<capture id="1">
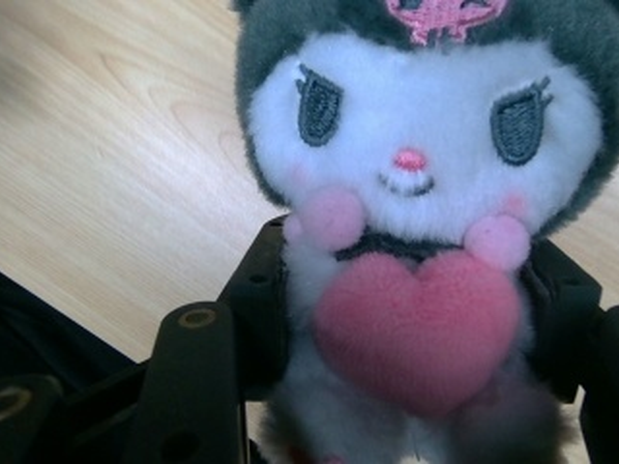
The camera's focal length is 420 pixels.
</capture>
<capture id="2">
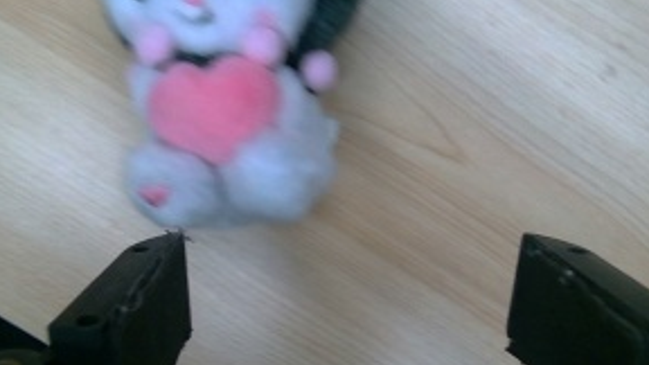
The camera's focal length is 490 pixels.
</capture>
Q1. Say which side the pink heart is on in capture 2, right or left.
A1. Left.

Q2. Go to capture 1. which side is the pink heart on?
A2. Right.

